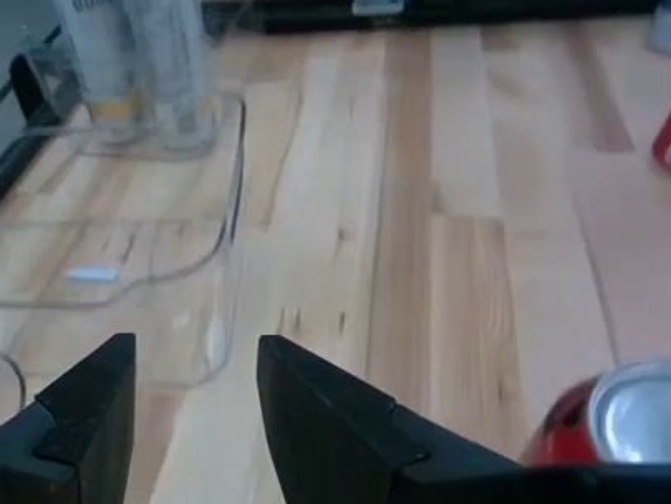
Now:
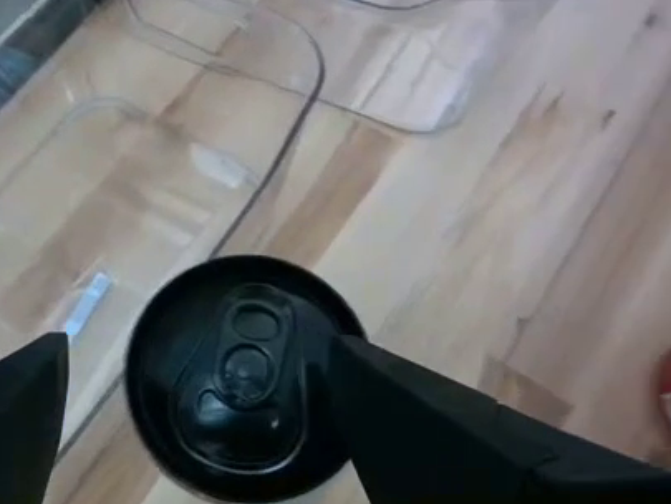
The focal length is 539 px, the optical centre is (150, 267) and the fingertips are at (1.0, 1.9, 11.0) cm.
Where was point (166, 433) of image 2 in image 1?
out of view
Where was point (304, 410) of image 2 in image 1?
out of view
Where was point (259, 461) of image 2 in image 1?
out of view
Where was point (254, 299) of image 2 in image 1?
out of view
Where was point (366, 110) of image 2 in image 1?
[148, 377]
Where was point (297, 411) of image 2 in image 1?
out of view
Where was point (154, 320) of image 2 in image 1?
out of view
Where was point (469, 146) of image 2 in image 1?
[243, 379]
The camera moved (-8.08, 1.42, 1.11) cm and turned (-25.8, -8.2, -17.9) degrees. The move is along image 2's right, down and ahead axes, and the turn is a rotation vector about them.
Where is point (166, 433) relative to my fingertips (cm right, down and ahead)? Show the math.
Match in image 1: out of view, so can't triangulate
Estimated depth ≈ 12.1 cm
Right of the camera = (x − centre x) × depth / focal length = (166 − 150) × 12.1 / 539 = 0.4 cm
Down from the camera = (y − centre y) × depth / focal length = (433 − 267) × 12.1 / 539 = 3.7 cm
Offset = (right, down, depth) − fingertips = (0.4, 3.7, 12.1) − (1.0, 1.9, 11.0) = (-0.6, 1.8, 1.1) cm
Between the fingers? no
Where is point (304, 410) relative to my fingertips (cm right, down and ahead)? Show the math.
Match in image 1: out of view, so can't triangulate
Estimated depth ≈ 11.7 cm
Right of the camera = (x − centre x) × depth / focal length = (304 − 150) × 11.7 / 539 = 3.3 cm
Down from the camera = (y − centre y) × depth / focal length = (410 − 267) × 11.7 / 539 = 3.1 cm
Offset = (right, down, depth) − fingertips = (3.3, 3.1, 11.7) − (1.0, 1.9, 11.0) = (2.3, 1.2, 0.7) cm
Between the fingers? maybe
